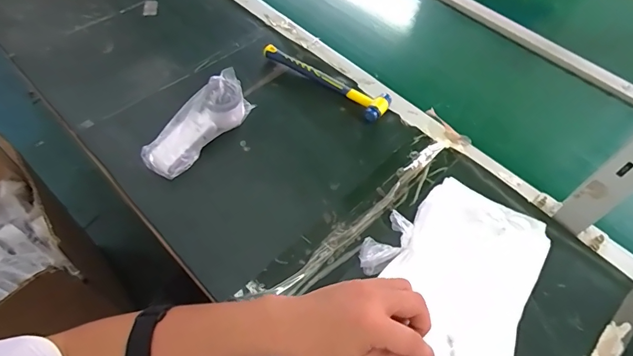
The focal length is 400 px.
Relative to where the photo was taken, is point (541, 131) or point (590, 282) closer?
point (590, 282)

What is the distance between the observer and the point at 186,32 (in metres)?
0.79

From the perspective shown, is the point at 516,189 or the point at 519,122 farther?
the point at 519,122

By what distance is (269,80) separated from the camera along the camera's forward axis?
715 millimetres

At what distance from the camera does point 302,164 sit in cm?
62.4

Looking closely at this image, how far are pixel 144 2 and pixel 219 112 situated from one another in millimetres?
391

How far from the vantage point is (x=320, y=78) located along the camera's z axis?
2.301 ft

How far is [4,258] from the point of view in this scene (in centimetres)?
75.5

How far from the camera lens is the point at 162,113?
66.6 centimetres

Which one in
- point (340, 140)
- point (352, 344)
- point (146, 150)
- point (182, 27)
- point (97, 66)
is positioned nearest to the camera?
point (352, 344)

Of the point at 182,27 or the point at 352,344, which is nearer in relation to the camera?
the point at 352,344

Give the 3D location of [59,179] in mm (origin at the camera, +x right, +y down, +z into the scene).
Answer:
(-947, 5, 1484)

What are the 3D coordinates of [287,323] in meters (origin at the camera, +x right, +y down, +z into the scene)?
(-0.023, 0.118, 0.329)

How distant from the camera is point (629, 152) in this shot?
440mm

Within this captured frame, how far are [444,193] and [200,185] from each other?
0.35 meters

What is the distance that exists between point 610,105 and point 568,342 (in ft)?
1.54

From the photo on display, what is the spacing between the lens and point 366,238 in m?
0.54

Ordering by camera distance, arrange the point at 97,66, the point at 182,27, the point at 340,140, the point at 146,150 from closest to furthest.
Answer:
the point at 146,150, the point at 340,140, the point at 97,66, the point at 182,27

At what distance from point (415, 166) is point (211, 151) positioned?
0.32 m

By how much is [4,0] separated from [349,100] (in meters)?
0.69

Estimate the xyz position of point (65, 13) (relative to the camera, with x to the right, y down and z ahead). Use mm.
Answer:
(-479, -313, 764)

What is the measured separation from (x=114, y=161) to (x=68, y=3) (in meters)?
0.40

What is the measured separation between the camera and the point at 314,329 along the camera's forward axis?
322 millimetres
